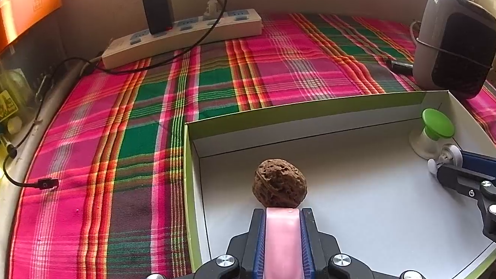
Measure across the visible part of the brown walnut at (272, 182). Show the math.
Real size ≈ 3.0 cm
Edges: (253, 182), (307, 184)
Apparent size = √((307 - 253)² + (184 - 182)²) = 54 px
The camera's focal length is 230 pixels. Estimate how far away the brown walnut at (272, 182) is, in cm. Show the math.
Depth = focal length · real size / apparent size = 230 · 3.0 / 54 = 12.8 cm
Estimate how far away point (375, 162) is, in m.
0.169
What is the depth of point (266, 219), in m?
0.114
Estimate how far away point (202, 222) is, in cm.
12.5
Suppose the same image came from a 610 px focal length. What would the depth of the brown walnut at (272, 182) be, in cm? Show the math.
Depth = focal length · real size / apparent size = 610 · 3.0 / 54 = 33.9 cm
